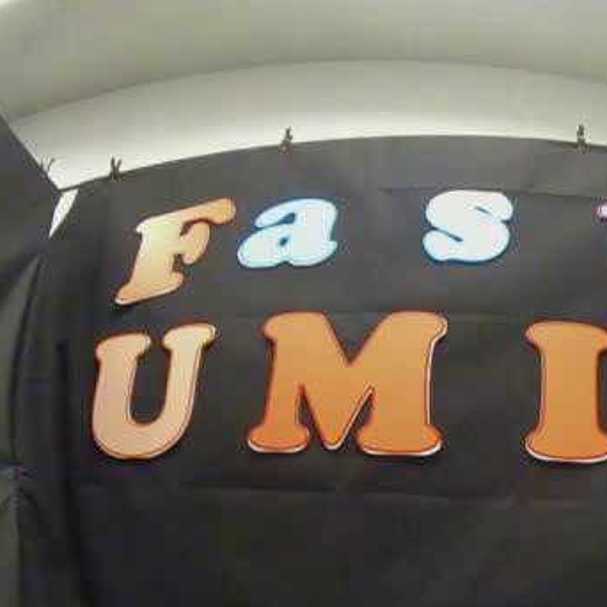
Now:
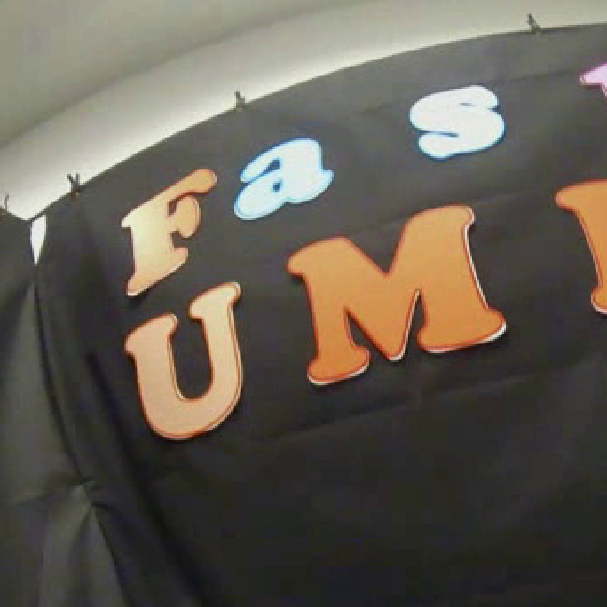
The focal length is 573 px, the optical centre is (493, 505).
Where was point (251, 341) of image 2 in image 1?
[207, 387]
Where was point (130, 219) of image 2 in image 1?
[145, 226]
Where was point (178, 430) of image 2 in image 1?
[116, 448]
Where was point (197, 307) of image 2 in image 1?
[172, 337]
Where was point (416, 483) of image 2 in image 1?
[309, 567]
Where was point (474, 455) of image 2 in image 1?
[370, 556]
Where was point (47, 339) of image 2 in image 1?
[30, 317]
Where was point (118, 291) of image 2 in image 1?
[108, 294]
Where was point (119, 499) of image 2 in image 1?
[43, 493]
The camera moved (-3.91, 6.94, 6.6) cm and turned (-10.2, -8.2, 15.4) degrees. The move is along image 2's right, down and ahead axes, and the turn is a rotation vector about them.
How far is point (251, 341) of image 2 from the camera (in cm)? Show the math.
Match in image 1: (207, 387)
Lens distortion: too large to triangulate
Estimated depth ≈ 123.9 cm
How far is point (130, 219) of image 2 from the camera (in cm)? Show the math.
Match in image 1: (145, 226)
Lens distortion: too large to triangulate
Estimated depth ≈ 128.8 cm
